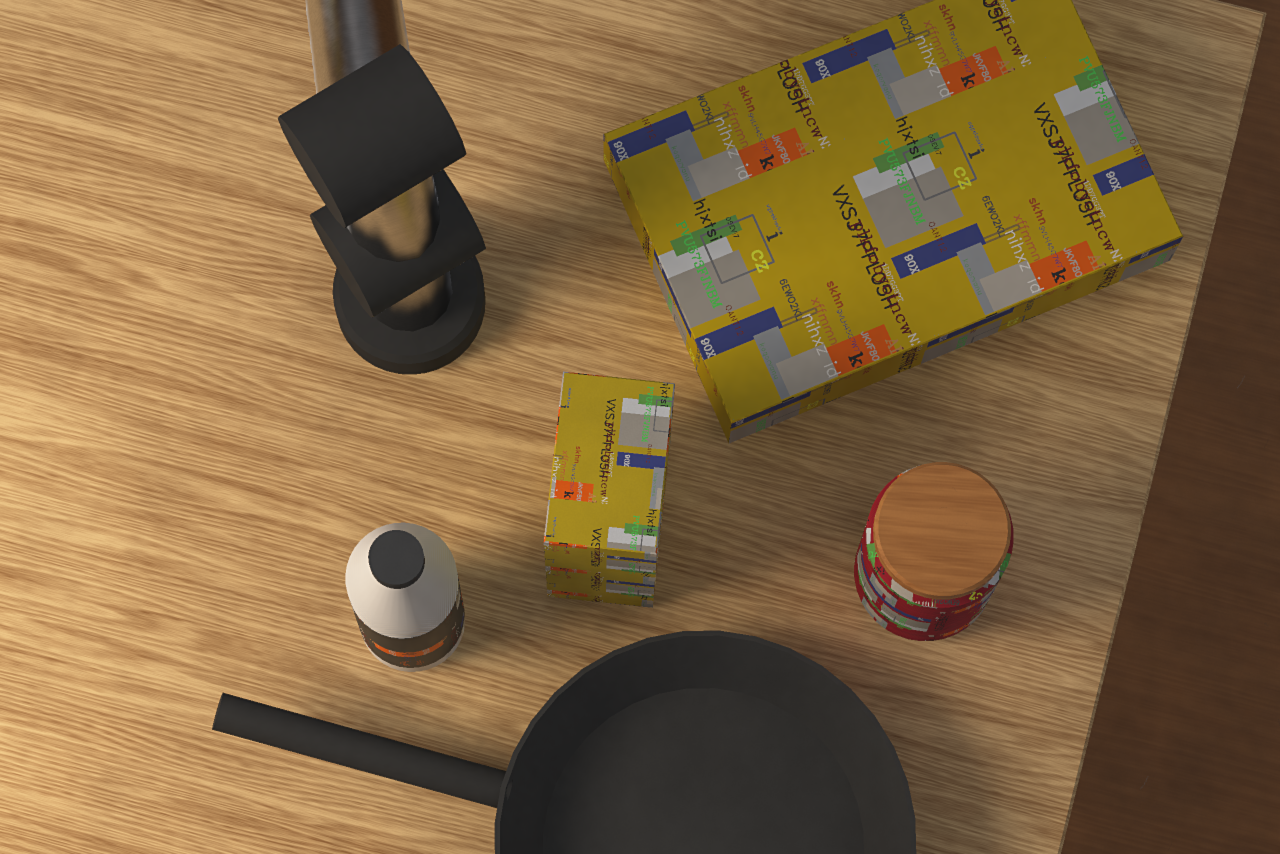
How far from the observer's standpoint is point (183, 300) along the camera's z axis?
2.353m

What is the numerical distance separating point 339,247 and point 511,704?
0.308 m

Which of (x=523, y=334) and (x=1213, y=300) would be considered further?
(x=1213, y=300)

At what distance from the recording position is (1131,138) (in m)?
2.324

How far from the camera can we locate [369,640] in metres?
2.250

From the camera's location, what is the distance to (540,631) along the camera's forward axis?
2311mm

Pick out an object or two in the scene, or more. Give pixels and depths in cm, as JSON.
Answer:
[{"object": "jar", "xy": [933, 551], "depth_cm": 218.4}]

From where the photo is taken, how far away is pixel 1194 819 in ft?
9.811

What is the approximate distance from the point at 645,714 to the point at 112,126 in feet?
1.576

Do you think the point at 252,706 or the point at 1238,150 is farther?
the point at 1238,150

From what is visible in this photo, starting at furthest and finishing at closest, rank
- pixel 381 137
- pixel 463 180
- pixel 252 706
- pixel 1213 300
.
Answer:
1. pixel 1213 300
2. pixel 463 180
3. pixel 252 706
4. pixel 381 137

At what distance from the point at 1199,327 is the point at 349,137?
3.965 feet

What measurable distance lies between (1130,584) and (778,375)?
812 mm

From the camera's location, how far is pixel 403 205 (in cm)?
209.1

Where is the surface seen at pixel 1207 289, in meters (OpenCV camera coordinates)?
(0.443, -0.107, 3.083)

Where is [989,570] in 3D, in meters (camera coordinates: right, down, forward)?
(0.193, 0.079, 2.182)

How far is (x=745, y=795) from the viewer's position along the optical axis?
2286 mm

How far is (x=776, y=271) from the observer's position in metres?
2.303
